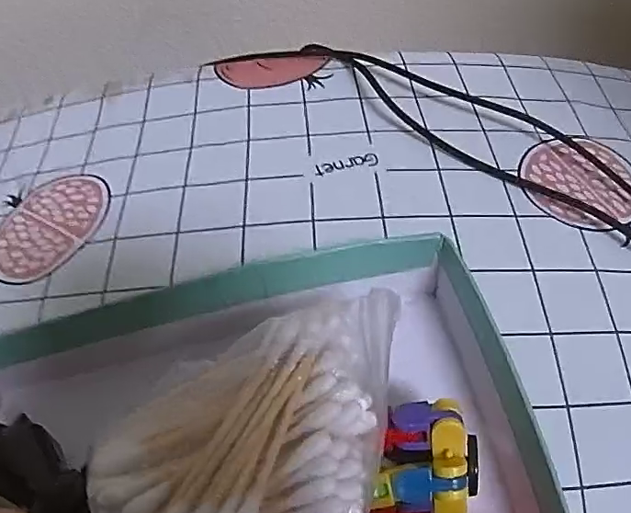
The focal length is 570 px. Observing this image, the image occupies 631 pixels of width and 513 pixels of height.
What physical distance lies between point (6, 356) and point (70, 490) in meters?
0.07

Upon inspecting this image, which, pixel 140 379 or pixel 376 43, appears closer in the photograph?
pixel 140 379

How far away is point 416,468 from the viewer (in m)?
0.13

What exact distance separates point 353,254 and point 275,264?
0.03m

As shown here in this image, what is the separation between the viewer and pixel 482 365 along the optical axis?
0.567 ft

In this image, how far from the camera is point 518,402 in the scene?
0.494 ft

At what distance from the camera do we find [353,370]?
13.0 cm

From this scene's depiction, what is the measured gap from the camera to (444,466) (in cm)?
13.2

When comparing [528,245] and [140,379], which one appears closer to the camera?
[140,379]

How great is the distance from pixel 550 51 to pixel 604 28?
0.153ft

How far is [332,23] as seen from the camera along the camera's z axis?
354 millimetres

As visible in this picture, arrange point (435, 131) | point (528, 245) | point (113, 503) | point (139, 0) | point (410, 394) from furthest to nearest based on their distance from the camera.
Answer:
point (139, 0)
point (435, 131)
point (528, 245)
point (410, 394)
point (113, 503)

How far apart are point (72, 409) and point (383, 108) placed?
0.20 meters

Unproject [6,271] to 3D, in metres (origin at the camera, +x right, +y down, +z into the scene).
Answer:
(-0.142, 0.002, 0.236)

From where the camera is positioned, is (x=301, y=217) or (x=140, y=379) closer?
(x=140, y=379)

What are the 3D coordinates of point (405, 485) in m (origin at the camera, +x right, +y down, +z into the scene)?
(0.024, 0.055, 0.131)

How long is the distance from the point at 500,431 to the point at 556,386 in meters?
0.04

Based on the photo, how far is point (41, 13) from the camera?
0.33 meters

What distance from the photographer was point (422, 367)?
0.618 feet

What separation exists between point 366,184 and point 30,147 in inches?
7.62

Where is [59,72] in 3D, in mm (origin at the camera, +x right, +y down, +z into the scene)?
(-170, -137, 353)

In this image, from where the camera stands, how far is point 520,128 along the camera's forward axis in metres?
0.27

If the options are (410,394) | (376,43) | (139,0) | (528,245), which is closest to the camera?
(410,394)
